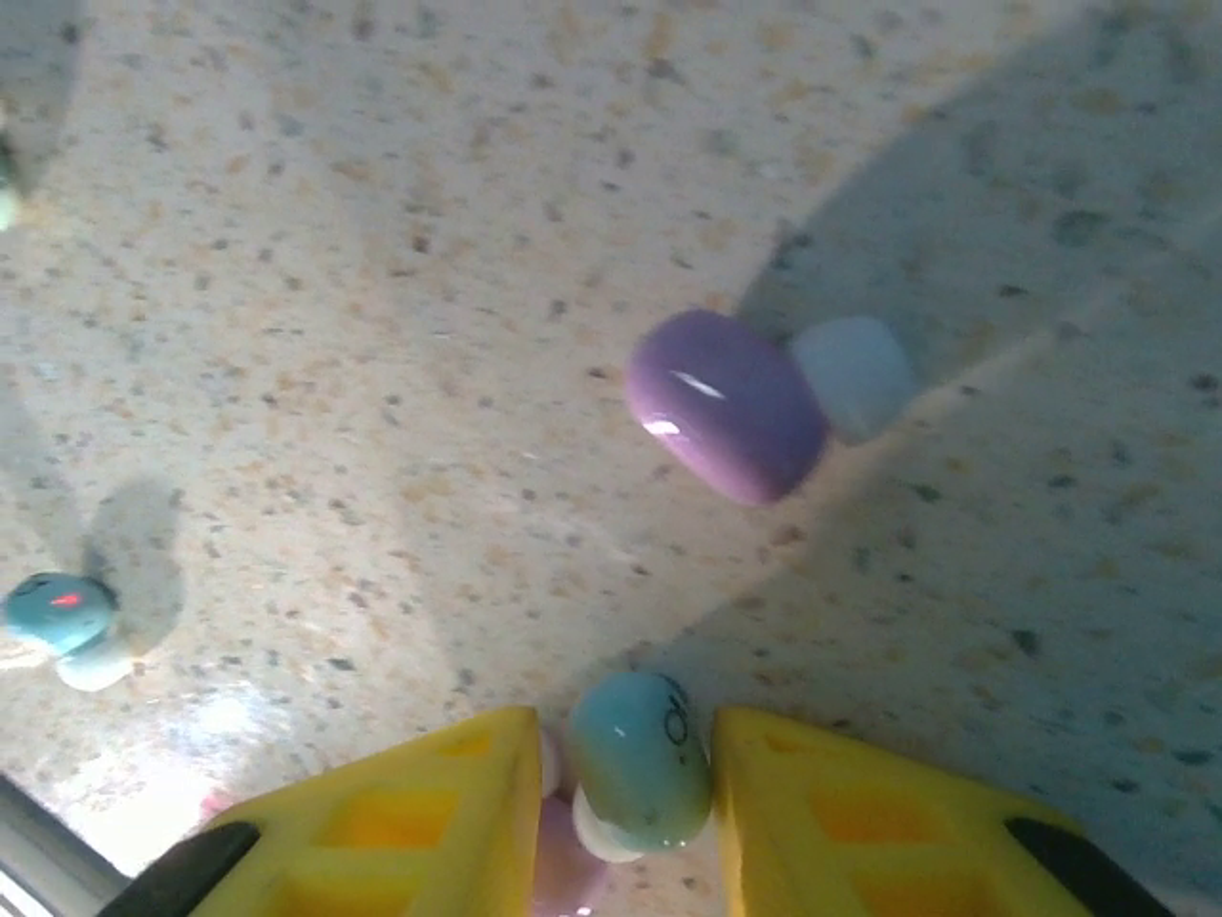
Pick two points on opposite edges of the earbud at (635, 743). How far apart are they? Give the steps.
True size ≈ 2.1 cm
Opposite edges: (628, 673), (648, 853)
Size in the image = √((648 - 628)² + (853 - 673)²) = 181 px
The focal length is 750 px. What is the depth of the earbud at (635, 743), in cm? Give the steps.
Depth = focal length × true size / size in the image = 750 × 2.1 / 181 = 8.7 cm
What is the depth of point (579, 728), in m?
0.09
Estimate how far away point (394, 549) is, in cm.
11.3
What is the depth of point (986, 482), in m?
0.07
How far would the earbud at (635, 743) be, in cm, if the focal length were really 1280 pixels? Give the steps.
Depth = focal length × true size / size in the image = 1280 × 2.1 / 181 = 14.9 cm
